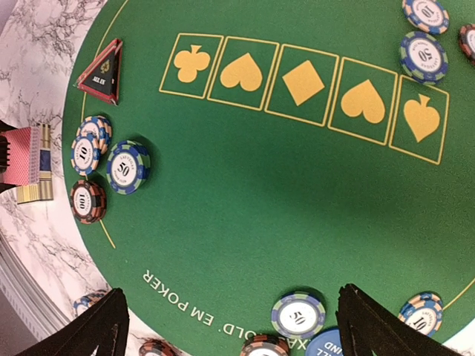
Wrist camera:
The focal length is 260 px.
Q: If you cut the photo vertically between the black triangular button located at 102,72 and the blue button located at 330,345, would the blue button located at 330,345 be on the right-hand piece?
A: yes
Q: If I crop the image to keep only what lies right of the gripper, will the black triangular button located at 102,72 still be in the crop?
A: no
